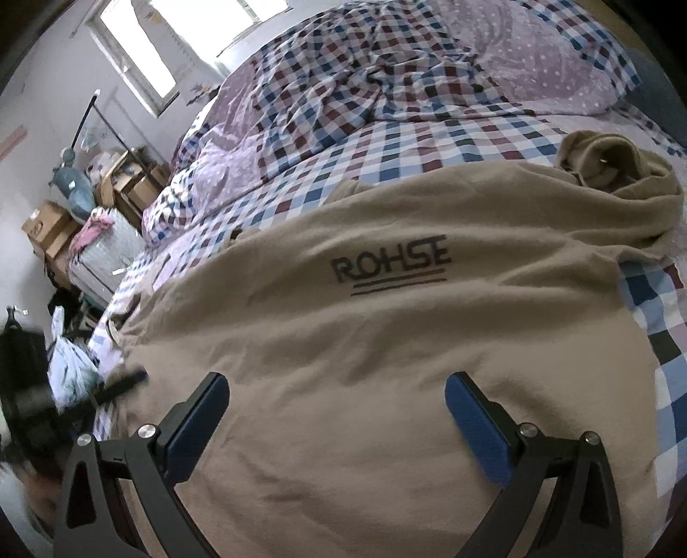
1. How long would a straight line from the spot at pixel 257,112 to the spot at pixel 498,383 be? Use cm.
74.1 cm
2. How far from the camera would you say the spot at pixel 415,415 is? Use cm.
11.6 cm
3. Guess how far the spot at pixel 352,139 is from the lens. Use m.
0.418 m
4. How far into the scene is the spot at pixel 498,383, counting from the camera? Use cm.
10.9 cm
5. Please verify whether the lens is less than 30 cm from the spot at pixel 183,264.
no
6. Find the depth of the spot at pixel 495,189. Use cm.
15.4 cm
